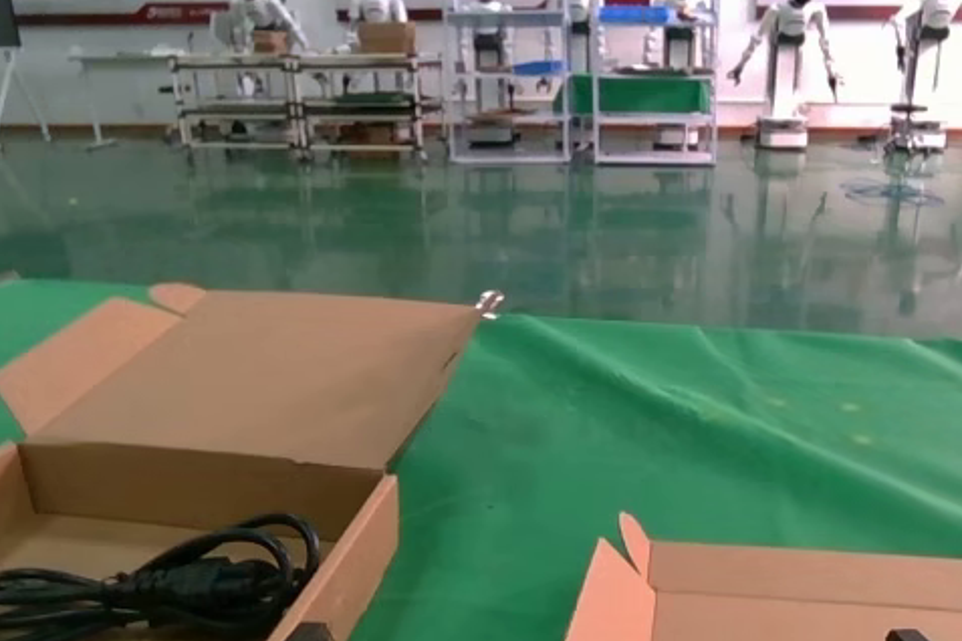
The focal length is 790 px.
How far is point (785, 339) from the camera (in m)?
0.753
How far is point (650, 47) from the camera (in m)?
5.030
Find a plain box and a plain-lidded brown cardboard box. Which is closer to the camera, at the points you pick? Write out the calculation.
Plain box: pixel (378, 37), depth ≈ 519.0 cm
Plain-lidded brown cardboard box: pixel (188, 416), depth ≈ 50.7 cm
Compare the depths: 50.7 < 519.0
Closer: plain-lidded brown cardboard box
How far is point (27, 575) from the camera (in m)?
0.417
